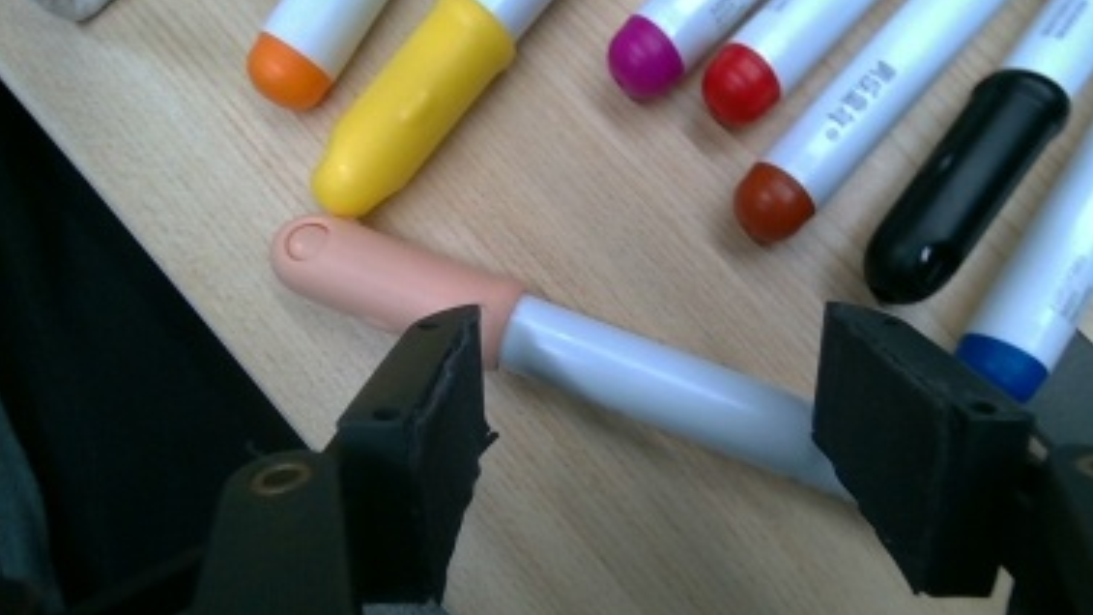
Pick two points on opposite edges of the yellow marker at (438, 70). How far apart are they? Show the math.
Physical size ≈ 1.6 cm
Endpoints: (406, 44), (473, 99)
Apparent size = √((473 − 406)² + (99 − 44)²) = 87 px
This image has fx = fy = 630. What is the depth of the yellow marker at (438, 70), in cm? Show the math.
Distance from the camera = focal length × physical size ÷ apparent size = 630 × 1.6 ÷ 87 = 11.6 cm
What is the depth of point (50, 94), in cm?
13.4
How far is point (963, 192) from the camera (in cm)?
11.4
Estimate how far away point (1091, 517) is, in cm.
5.5
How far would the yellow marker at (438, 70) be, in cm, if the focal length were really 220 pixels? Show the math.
Distance from the camera = focal length × physical size ÷ apparent size = 220 × 1.6 ÷ 87 = 4.0 cm
